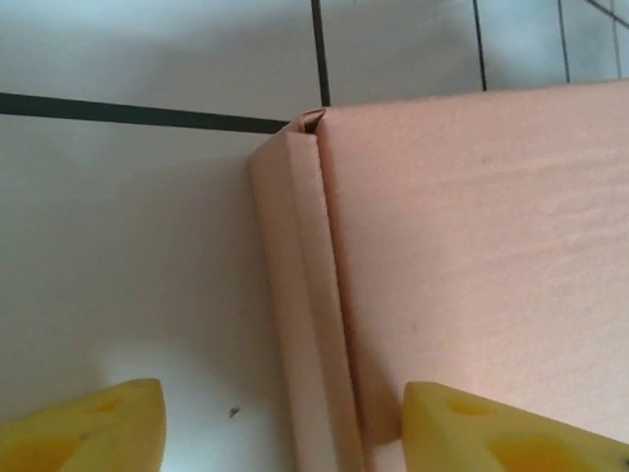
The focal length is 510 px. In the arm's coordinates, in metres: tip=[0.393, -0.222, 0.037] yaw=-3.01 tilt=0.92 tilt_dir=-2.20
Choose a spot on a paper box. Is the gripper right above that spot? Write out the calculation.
Paper box: at (486, 243)
Going straight down, the gripper lands at: (201, 387)
Offset right in the picture: about 0.045 m
Offset up in the picture: about 0.031 m
Picture right, in the arm's axes = (cos(yaw), sin(yaw)) = (cos(-3.01), sin(-3.01)) = (-0.991, -0.131)
Picture up, in the arm's axes = (-sin(yaw), cos(yaw)) = (0.131, -0.991)
Move = offset right * picture right + offset up * picture up = 0.045 * (-0.991, -0.131) + 0.031 * (0.131, -0.991) = (-0.041, -0.037) m
Goal = tip + move = (0.393, -0.222) + (-0.041, -0.037) = (0.352, -0.259) m
Distance to move = sqrt((-0.041)^2 + (-0.037)^2) = 0.055 m
Lined up (within 0.02 m)? 0.055 >= 0.02, so no
